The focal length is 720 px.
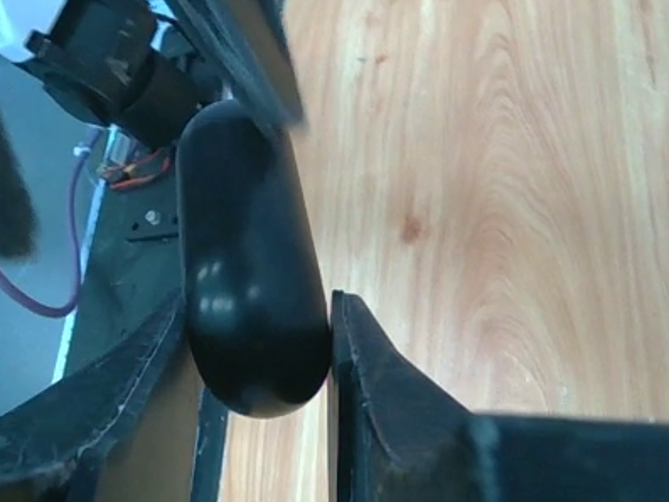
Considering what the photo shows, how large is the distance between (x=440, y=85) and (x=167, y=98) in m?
0.194

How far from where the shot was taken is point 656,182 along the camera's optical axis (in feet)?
1.224

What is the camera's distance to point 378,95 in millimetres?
480

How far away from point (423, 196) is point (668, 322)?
15.0cm

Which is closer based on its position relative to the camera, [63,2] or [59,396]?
[59,396]

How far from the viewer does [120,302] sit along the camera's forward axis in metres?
0.523

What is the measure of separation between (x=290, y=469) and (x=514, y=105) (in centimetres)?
24.7

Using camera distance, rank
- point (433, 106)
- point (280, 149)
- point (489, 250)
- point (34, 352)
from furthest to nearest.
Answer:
1. point (34, 352)
2. point (433, 106)
3. point (489, 250)
4. point (280, 149)

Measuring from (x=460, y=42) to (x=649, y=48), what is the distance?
11.2 centimetres

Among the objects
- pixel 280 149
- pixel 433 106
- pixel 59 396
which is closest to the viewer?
pixel 59 396

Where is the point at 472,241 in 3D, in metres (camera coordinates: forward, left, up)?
(0.410, -0.076, 0.006)

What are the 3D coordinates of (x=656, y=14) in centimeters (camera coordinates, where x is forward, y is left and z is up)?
(40.4, -17.6, 13.1)

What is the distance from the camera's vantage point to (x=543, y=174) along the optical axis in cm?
40.4

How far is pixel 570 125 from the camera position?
1.332 ft

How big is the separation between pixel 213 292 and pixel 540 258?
301mm

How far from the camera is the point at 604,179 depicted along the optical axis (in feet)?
1.267

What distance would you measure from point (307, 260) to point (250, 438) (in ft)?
1.107

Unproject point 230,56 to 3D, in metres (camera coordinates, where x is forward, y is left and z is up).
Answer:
(0.114, 0.017, 0.031)

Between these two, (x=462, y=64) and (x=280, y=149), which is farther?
(x=462, y=64)

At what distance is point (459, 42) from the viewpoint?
0.463 metres

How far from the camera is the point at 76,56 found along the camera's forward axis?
43.4 centimetres

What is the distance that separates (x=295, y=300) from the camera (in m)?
0.115

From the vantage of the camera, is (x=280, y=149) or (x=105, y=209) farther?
(x=105, y=209)
